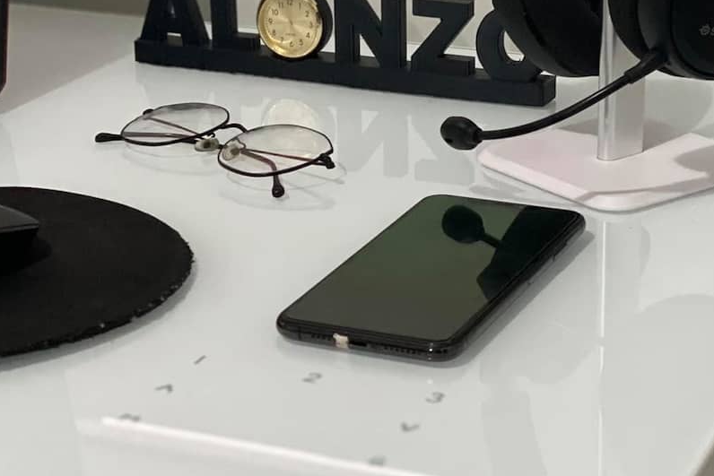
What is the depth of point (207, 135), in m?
1.006
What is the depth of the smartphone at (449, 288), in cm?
79.9
